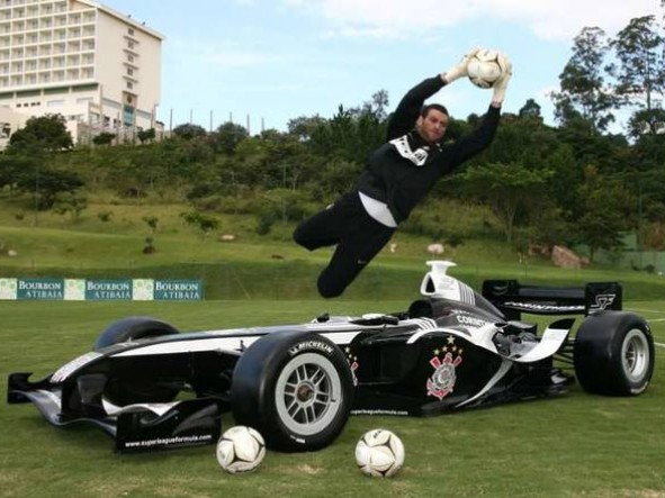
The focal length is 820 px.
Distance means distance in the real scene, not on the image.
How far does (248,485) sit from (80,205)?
65941mm

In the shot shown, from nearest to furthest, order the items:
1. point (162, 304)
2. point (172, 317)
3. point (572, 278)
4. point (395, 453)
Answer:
point (395, 453), point (172, 317), point (162, 304), point (572, 278)

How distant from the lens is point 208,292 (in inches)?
1639

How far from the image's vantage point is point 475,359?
23.3 feet

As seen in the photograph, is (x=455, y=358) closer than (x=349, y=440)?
No

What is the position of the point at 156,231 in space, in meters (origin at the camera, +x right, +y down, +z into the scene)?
(-13.24, -1.36, 61.56)

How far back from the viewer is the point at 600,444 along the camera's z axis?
5682 millimetres

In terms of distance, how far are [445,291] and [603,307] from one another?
210 cm

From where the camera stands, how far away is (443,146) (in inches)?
278

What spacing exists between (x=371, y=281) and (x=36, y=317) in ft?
77.2

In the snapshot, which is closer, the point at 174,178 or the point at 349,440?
the point at 349,440

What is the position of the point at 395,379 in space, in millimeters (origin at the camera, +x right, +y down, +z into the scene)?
(517, 1071, 6689)

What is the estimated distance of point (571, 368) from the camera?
9.69 m

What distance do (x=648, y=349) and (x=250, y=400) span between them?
15.3 feet

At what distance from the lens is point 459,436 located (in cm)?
595

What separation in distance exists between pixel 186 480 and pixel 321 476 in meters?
0.78

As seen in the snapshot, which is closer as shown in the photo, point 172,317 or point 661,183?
point 172,317

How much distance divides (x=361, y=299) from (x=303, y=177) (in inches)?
1293

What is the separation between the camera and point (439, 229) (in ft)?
201

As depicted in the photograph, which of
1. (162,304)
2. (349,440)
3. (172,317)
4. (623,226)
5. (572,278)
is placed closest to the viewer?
(349,440)

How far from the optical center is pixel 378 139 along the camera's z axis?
73.0 m

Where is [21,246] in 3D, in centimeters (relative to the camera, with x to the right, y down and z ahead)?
(-2033, -15, 5347)

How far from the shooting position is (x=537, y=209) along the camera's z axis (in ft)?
204
